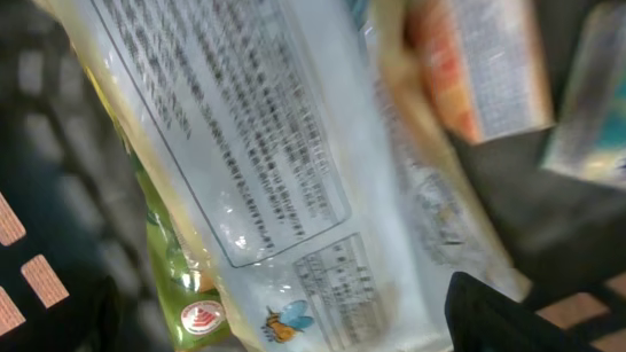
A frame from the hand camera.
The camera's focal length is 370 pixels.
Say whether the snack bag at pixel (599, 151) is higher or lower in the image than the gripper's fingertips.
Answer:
higher
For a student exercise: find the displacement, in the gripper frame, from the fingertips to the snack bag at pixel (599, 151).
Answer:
right by 12.7 cm; up by 1.1 cm; forward by 6.5 cm
